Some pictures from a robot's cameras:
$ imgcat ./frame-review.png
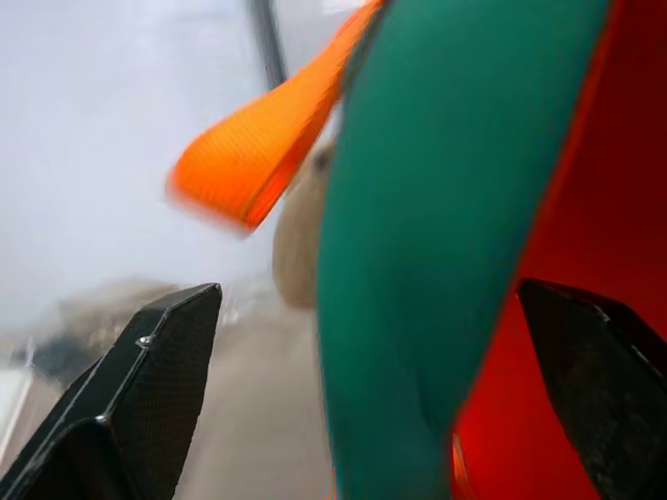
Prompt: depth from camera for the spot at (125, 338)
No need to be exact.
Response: ~70 mm

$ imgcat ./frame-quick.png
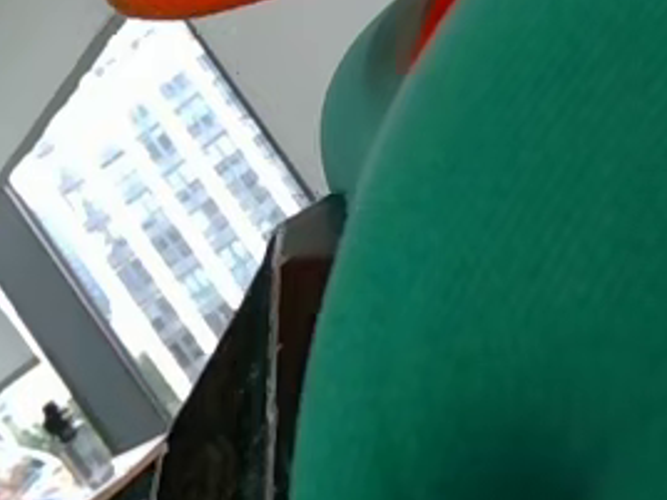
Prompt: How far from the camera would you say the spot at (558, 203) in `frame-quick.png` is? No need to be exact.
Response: ~57 mm

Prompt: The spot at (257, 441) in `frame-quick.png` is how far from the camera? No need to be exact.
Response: ~70 mm

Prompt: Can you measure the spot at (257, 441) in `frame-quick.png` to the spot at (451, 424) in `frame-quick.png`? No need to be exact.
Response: ~18 mm

